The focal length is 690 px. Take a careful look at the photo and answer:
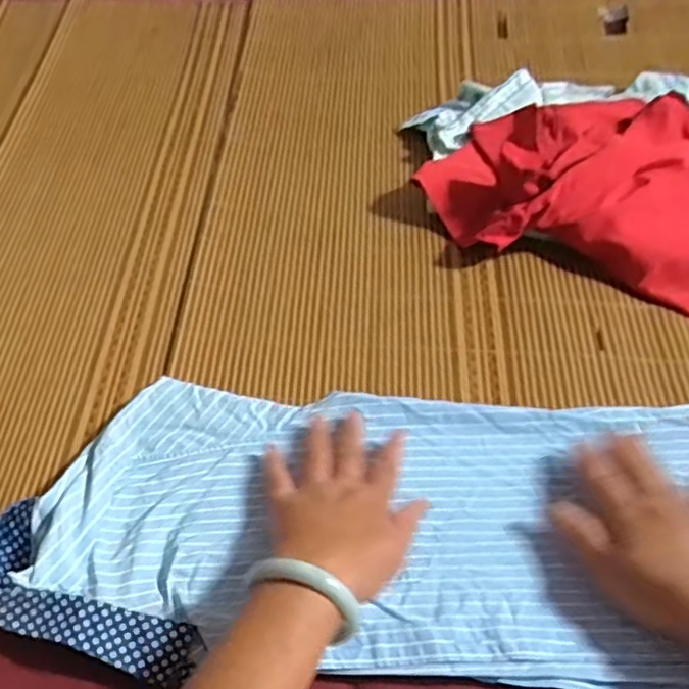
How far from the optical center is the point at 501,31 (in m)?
1.134

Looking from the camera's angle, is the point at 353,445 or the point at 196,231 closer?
the point at 353,445

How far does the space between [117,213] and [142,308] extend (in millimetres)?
156

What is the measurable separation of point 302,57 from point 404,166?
27.9 centimetres

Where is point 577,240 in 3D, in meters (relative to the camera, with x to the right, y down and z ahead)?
(0.208, -0.088, 0.765)

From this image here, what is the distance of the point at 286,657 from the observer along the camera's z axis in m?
0.377

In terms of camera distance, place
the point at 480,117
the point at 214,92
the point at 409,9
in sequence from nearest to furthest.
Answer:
the point at 480,117 < the point at 214,92 < the point at 409,9

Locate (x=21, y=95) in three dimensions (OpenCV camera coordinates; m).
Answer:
(-0.422, -0.316, 0.903)

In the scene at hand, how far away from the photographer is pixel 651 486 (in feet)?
1.772

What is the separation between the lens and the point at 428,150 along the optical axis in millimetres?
894

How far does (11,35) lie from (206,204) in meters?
0.470

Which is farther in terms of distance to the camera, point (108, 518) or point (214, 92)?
point (214, 92)

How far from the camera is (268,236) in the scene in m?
0.786

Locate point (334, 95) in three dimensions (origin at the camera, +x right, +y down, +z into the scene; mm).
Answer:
(-31, -310, 1000)

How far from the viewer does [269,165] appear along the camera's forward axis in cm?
87.2

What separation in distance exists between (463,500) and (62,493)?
1.010 ft

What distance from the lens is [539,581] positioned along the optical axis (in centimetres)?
50.6

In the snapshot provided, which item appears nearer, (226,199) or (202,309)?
(202,309)

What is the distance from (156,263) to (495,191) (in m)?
0.339

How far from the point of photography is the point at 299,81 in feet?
3.332

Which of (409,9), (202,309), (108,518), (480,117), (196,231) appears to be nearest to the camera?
(108,518)

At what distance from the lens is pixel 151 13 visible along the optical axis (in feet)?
3.578

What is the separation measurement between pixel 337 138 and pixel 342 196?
11.9cm
